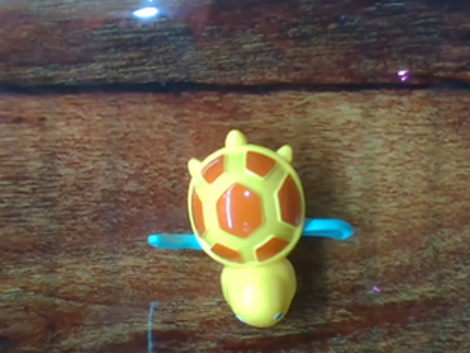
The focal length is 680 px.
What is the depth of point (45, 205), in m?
0.424
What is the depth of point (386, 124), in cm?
42.0
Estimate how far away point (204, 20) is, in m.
0.422
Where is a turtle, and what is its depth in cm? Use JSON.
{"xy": [247, 205], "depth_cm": 36.8}
